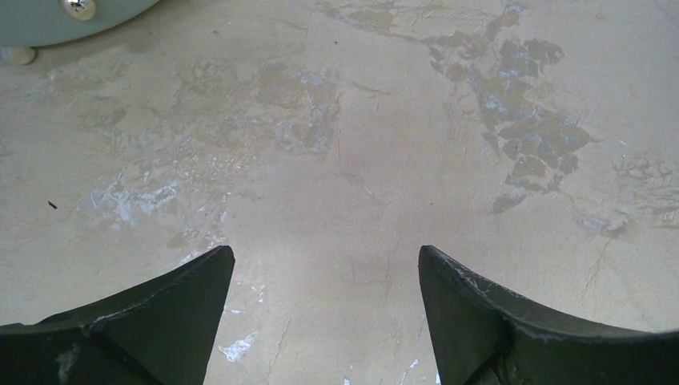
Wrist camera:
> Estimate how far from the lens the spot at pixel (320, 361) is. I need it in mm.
I'd estimate 264 millimetres.
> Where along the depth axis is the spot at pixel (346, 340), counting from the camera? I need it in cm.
26.8 centimetres, roughly.
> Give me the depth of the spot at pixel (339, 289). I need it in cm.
It's 27.4 centimetres away.
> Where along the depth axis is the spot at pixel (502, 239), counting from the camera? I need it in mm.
Roughly 287 millimetres from the viewpoint.
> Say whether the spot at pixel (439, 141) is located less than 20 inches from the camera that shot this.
yep
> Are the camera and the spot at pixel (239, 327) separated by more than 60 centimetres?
nope
